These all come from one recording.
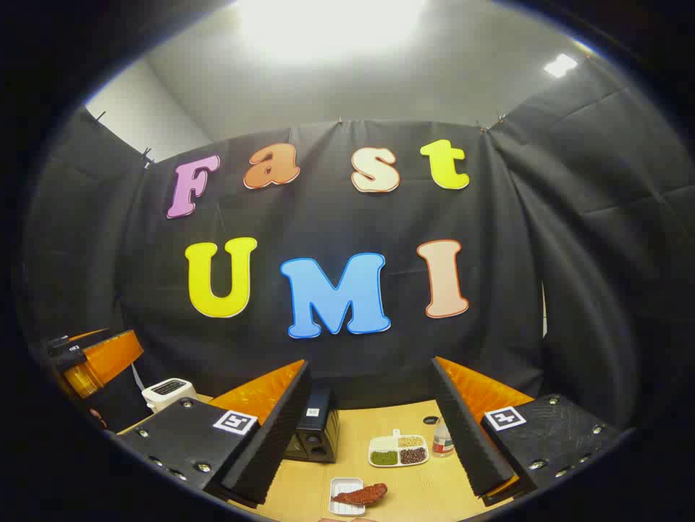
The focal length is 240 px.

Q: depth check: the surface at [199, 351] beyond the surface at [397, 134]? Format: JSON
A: {"value": false}
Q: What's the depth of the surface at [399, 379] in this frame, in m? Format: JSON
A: {"value_m": 0.697}
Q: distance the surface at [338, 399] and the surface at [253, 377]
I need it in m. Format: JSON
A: {"value_m": 0.319}
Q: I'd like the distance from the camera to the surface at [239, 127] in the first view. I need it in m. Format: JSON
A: {"value_m": 1.778}
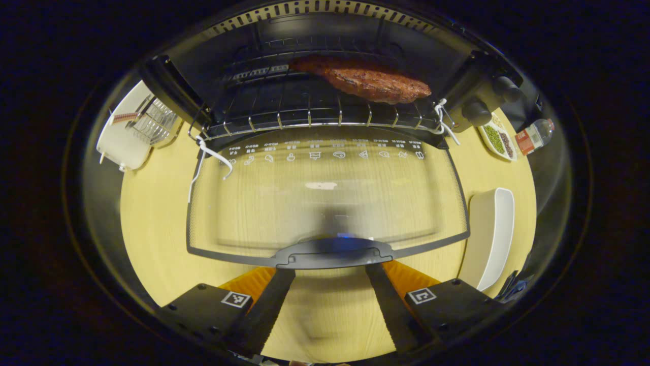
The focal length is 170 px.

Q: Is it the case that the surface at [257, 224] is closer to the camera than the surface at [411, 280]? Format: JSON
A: {"value": false}
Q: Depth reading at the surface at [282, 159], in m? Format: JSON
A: {"value_m": 0.179}
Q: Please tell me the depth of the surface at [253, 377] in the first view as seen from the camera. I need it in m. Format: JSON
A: {"value_m": 0.694}
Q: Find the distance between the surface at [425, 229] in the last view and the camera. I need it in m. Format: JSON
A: {"value_m": 0.159}
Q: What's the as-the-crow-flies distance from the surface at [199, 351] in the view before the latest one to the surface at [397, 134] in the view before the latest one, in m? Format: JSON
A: {"value_m": 1.316}
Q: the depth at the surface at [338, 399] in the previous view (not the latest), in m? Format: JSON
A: {"value_m": 0.683}
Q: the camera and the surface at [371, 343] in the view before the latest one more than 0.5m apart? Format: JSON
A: {"value": true}
